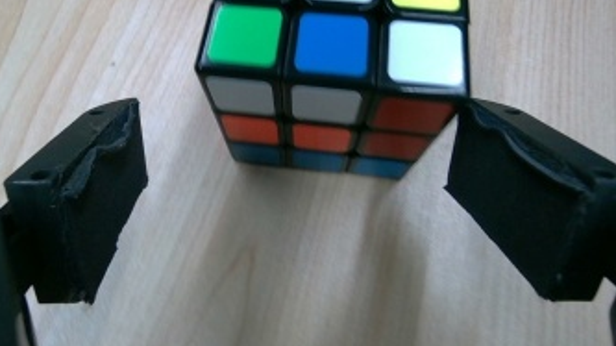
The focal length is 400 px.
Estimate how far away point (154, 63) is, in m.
0.153
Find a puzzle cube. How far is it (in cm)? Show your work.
Location: (335, 49)
Edges: (202, 43), (467, 43)
Apparent span = 467 - 202 = 265 px
Actual span: about 5.3 cm
Distance = focal length * actual span / apparent span = 400 * 5.3 / 265 = 8.0 cm
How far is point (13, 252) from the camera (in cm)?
6.4
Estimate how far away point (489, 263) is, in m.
0.116
